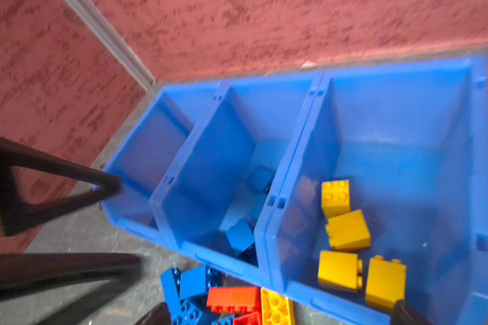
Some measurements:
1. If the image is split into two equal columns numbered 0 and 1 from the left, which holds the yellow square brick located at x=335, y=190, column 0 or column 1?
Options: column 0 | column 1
column 1
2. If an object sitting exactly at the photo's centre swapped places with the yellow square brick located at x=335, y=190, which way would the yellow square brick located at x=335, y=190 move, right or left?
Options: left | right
left
